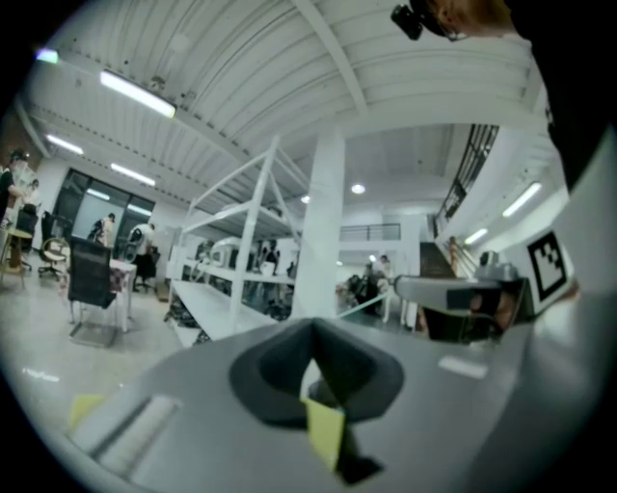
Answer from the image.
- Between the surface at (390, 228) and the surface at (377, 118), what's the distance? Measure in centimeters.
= 587.7
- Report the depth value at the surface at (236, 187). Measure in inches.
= 54.2
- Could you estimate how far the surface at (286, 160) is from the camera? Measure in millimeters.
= 1007
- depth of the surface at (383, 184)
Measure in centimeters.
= 603.7
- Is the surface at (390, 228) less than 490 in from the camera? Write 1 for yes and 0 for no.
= 1
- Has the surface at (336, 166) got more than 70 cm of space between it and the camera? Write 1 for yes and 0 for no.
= 1
